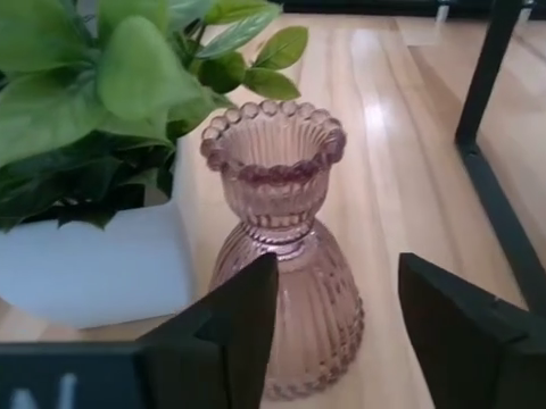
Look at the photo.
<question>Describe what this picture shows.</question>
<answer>An open black gripper is in front of a ribbed, pink glass piece with a beaded rim, which stands on a light wooden surface beside a leafy green plant in a white pot.</answer>
<question>Along the camera's depth axis, how much farther is the plant at <75, 261> than pixel <162, 376>? Measure in millimetres. A rough figure will do.</question>
<answer>86</answer>
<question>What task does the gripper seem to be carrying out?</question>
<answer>It seems to be reaching for the pink glass item between its open fingers.</answer>
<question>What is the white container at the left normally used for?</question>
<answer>It is normally used for holding a plant.</answer>
